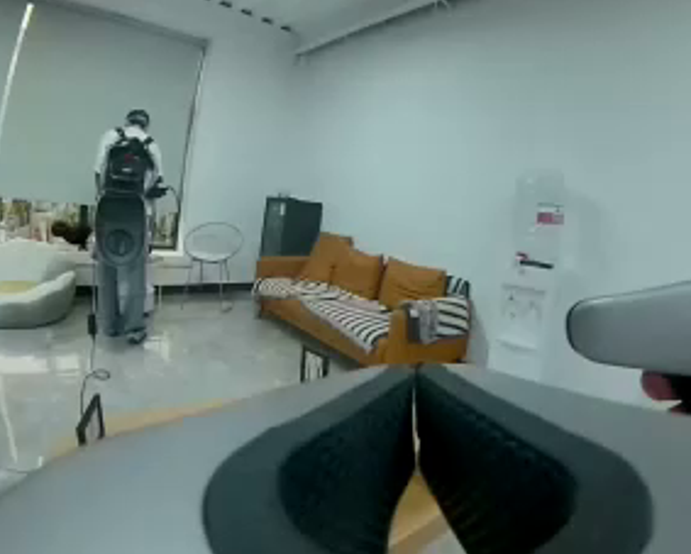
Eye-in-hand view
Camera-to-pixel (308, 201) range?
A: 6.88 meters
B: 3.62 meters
B
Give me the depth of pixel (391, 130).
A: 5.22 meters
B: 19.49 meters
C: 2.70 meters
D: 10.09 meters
C
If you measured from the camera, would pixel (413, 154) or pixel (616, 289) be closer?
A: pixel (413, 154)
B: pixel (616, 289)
B
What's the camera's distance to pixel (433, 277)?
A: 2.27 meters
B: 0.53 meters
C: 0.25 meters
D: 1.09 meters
A
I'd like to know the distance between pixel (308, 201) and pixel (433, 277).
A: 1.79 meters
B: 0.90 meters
A
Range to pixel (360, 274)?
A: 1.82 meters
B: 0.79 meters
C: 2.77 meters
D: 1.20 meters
C
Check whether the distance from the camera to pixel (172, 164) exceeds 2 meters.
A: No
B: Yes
B
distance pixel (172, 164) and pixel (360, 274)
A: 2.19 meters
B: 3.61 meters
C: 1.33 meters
A
